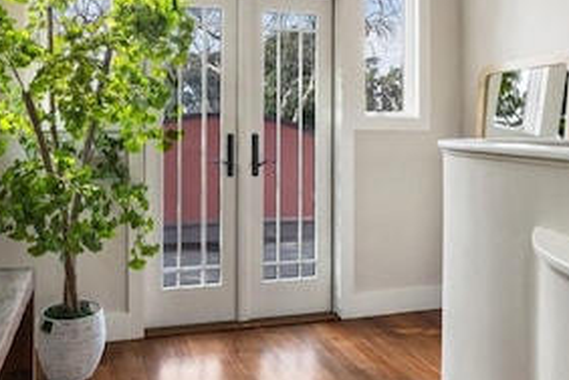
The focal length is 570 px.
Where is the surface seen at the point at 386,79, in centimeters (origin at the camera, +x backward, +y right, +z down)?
(-387, 69, -77)

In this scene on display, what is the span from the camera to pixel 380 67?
12.6 feet

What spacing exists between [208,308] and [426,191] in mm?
1651

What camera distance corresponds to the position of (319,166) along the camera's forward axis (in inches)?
147

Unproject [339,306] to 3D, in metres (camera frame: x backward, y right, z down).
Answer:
(-3.78, 0.34, 0.72)

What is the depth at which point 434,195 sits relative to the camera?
3992 mm

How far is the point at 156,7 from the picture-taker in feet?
8.24

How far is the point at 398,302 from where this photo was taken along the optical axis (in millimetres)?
3937

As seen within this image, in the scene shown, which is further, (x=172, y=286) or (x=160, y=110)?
(x=172, y=286)

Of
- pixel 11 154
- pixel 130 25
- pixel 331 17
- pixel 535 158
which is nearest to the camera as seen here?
pixel 535 158

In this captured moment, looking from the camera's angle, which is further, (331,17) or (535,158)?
(331,17)

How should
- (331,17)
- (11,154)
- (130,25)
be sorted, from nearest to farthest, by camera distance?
(130,25) < (11,154) < (331,17)

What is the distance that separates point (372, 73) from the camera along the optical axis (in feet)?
12.5

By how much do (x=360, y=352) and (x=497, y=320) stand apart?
1.55 meters

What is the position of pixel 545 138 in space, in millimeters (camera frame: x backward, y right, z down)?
(-3271, 1451, -308)

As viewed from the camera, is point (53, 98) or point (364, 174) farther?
point (364, 174)

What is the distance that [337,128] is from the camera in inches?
145

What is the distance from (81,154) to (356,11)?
198 cm

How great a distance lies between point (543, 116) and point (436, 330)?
142 cm

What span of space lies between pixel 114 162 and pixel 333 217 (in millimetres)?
1530

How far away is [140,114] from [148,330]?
4.77ft

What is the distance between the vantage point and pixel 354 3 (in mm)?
3635

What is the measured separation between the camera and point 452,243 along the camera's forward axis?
207cm
